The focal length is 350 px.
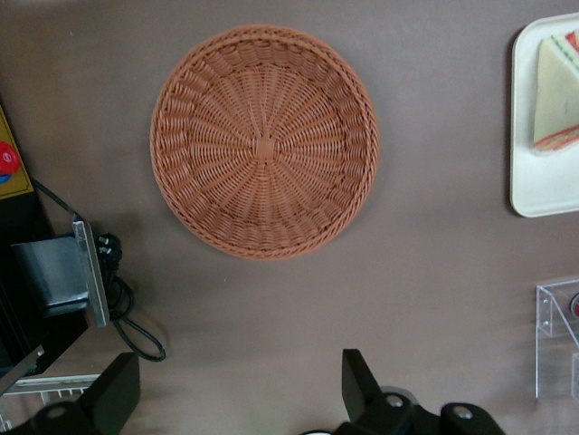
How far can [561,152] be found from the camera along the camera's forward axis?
0.501 meters

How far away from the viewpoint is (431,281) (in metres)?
0.556

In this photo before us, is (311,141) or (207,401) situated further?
(207,401)

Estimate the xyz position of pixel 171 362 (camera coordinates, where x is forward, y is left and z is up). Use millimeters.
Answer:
(595, 206, -238)

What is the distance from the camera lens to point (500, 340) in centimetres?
58.4

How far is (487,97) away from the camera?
0.483m

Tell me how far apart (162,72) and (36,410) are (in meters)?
0.618

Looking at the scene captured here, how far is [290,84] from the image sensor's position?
0.466 meters

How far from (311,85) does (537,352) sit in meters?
0.572

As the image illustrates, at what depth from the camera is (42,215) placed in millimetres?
514

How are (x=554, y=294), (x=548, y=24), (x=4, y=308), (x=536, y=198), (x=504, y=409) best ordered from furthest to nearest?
(x=504, y=409) → (x=554, y=294) → (x=536, y=198) → (x=548, y=24) → (x=4, y=308)

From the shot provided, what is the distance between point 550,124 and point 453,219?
18.1cm

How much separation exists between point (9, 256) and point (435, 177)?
0.585m

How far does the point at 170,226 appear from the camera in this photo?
20.86 inches

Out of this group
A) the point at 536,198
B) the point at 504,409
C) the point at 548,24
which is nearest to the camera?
the point at 548,24

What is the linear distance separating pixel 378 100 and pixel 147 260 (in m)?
0.419

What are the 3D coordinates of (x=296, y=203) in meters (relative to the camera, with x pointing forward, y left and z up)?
(0.510, -0.006, 0.027)

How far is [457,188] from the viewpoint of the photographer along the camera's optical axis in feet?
1.694

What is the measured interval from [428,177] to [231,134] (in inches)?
11.42

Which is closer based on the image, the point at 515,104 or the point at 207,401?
the point at 515,104

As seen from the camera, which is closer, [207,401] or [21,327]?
[21,327]

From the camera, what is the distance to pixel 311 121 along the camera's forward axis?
1.573 feet

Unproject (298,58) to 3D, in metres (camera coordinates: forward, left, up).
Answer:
(0.437, -0.009, 0.204)
